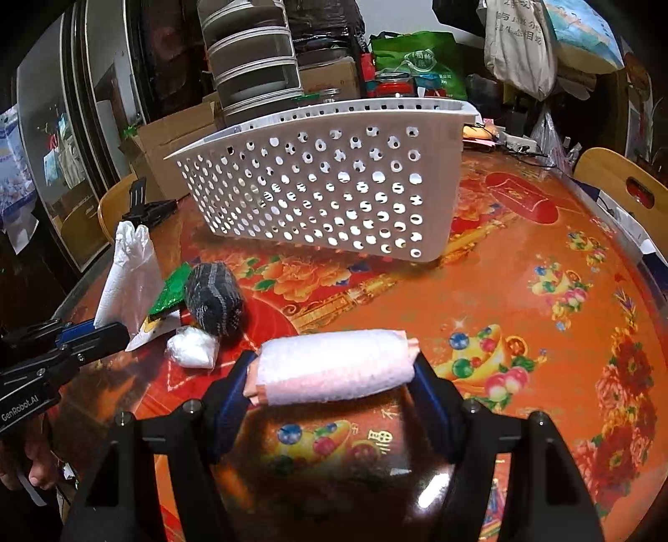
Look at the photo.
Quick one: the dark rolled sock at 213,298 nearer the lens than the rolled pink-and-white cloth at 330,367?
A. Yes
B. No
B
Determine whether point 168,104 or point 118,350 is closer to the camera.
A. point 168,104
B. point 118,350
B
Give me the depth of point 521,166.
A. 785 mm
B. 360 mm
B
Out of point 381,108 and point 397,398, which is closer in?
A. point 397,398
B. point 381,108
A
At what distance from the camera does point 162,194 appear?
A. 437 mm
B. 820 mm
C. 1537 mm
A
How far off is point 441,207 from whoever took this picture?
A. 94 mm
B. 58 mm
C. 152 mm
C
